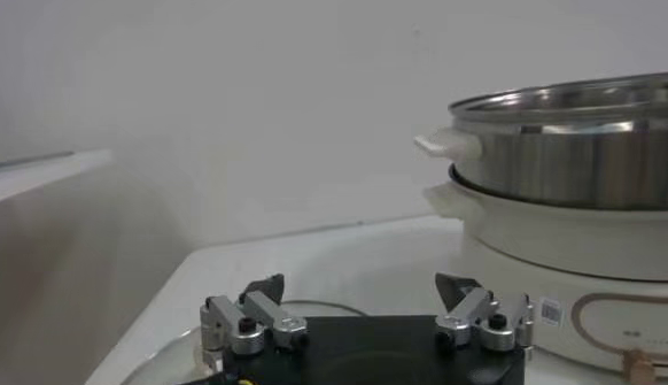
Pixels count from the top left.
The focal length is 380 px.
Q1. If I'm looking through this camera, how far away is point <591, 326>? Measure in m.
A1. Point <591, 326> sits about 0.291m away.

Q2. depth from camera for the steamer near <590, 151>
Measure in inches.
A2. It's 10.0in away.

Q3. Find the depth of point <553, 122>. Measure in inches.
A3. It's 10.4in away.

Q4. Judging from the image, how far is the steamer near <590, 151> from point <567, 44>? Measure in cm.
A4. It comes to 49.2cm.

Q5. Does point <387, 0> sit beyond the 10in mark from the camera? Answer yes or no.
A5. Yes.

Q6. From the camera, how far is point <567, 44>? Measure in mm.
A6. 631mm, roughly.

